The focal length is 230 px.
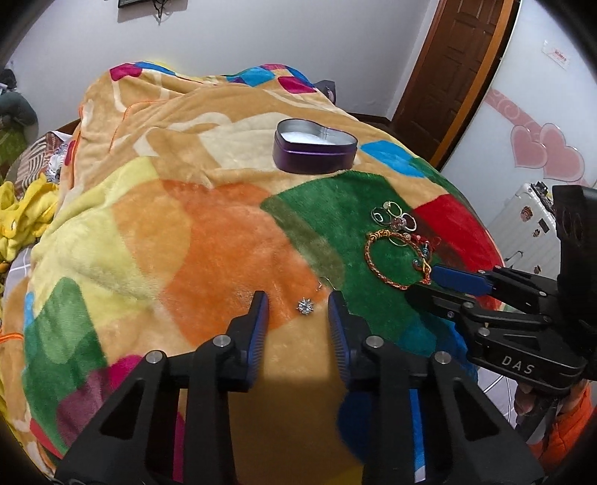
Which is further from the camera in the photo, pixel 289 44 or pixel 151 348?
pixel 289 44

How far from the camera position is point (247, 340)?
0.080m

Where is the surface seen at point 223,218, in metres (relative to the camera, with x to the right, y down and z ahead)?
(-0.048, -0.014, 0.139)

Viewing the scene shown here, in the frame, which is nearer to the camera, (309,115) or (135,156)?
(135,156)

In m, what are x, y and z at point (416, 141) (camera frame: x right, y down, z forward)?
(1.064, -0.894, 1.737)

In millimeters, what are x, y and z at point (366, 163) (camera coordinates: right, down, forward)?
(88, -100, 277)

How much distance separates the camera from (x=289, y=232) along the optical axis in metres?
0.169

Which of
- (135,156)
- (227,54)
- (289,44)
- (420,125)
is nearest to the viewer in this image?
(135,156)

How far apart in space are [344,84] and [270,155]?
5.789 ft

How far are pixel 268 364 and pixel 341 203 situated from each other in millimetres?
157

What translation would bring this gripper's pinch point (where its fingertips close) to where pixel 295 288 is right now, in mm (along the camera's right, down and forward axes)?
(-2, -6, 3)

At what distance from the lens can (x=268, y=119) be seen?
0.307 meters

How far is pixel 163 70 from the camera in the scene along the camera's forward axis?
460 mm

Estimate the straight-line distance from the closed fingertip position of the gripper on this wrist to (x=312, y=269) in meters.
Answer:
0.027

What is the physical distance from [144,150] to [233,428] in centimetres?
27.7

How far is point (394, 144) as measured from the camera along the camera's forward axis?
1.132 ft

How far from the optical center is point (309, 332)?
118mm

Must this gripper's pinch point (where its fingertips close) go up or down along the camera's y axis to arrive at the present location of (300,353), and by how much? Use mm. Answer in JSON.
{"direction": "down", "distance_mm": 23}

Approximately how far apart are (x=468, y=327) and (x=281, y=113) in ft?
1.170

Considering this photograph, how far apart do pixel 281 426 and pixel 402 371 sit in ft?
0.208

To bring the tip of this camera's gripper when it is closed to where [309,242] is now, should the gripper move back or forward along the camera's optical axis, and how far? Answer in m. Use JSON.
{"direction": "forward", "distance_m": 0.041}

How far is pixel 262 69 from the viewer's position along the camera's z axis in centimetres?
63.5

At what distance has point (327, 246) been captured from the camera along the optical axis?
17.4 centimetres

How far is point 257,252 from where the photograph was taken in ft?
0.436

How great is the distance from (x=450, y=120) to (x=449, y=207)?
5.809 feet

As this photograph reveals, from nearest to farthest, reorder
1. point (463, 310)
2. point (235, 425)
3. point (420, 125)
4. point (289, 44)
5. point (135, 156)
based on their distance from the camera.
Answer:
point (235, 425) < point (463, 310) < point (135, 156) < point (289, 44) < point (420, 125)

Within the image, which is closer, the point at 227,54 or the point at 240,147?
the point at 240,147
